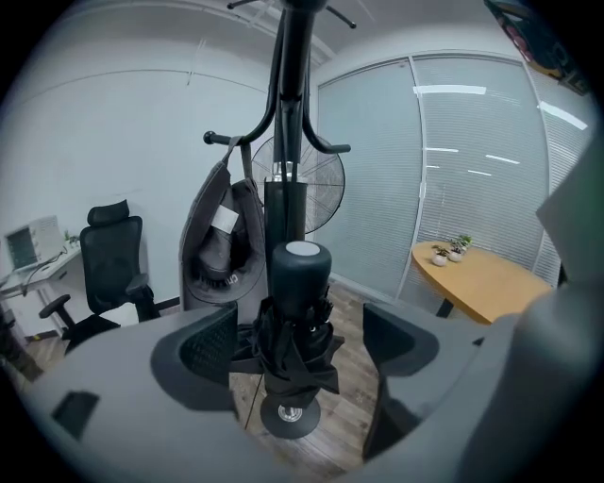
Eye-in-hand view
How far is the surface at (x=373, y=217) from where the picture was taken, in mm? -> 1222 millimeters
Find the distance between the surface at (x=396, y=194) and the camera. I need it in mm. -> 1032 millimeters
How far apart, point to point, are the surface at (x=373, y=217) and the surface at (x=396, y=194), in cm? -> 29.0 centimeters
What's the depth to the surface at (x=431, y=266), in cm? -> 42.1 centimeters
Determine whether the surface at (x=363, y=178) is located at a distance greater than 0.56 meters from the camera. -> yes
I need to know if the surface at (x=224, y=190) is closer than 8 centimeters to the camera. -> no
